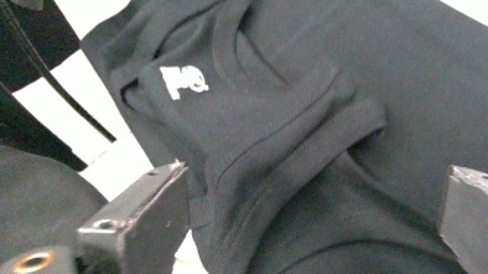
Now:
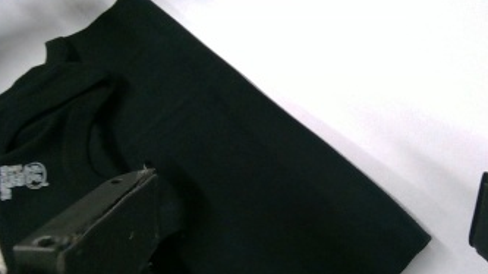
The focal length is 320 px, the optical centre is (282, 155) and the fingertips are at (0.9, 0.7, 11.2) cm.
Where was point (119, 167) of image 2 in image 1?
[276, 76]
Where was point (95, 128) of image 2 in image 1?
[241, 35]
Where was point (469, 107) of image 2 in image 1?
out of view
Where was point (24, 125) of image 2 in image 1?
[173, 28]
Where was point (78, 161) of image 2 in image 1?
[231, 68]
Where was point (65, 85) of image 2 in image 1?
out of view
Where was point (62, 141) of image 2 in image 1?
[211, 47]
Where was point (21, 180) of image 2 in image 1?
[184, 82]
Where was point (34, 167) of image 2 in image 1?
[191, 70]
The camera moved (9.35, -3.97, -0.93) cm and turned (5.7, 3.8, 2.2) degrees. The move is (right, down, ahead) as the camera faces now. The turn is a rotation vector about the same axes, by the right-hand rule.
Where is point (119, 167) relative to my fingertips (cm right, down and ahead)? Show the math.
In image 1: (276, 76)
Lens distortion: small
With the camera's turn undone = (276, 76) rotated by (-5.7, -3.8, -2.2) degrees = (253, 110)
Parallax in x = 253 − 119 = 134 px
Pixels from centre = 253 − 282 = -29 px
Depth = (focal length × move right − pixels from centre × move ahead) / parallax = (320 × 9.35 − (-29) × (-0.93)) / 134 = (2992 − 26.97) / 134 = 2965.03 / 134 = 22.1 cm
Right of the camera = (x − centre x) × depth / focal length = (119 − 282) × 22.1 / 320 = -11.3 cm
Down from the camera = (y − centre y) × depth / focal length = (167 − 155) × 22.1 / 320 = 0.8 cm
From the fingertips = (right, down, depth) − fingertips = (-11.3, 0.8, 22.1) − (0.9, 0.7, 11.2) = (-12.2, 0.1, 10.9) cm
Would the fingertips close on that exact spot? no
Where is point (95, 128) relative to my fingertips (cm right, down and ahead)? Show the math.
In image 1: (241, 35)
Lens distortion: small
With the camera's turn undone = (241, 35) rotated by (-5.7, -3.8, -2.2) degrees = (217, 71)
Parallax in x = 217 − 95 = 122 px
Pixels from centre = 217 − 282 = -65 px
Depth = (focal length × move right − pixels from centre × move ahead) / parallax = (320 × 9.35 − (-65) × (-0.93)) / 122 = (2992 − 60.45) / 122 = 2931.55 / 122 = 24.0 cm
Right of the camera = (x − centre x) × depth / focal length = (95 − 282) × 24.0 / 320 = -14.0 cm
Down from the camera = (y − centre y) × depth / focal length = (128 − 155) × 24.0 / 320 = -2.0 cm
From the fingertips = (right, down, depth) − fingertips = (-14.0, -2.0, 24.0) − (0.9, 0.7, 11.2) = (-14.9, -2.7, 12.8) cm
Would the fingertips close on that exact spot? no
